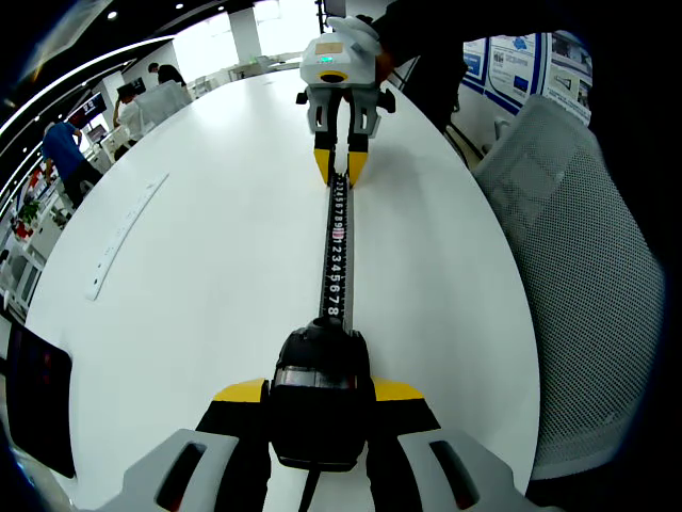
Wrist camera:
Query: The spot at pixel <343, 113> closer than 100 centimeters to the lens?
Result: yes
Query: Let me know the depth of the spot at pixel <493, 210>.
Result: 25.4 centimeters
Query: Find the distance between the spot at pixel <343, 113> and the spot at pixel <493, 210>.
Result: 39.3 centimeters
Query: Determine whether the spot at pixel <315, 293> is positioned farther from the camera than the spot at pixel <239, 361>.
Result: yes
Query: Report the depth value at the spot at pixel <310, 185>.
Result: 28.2 centimeters
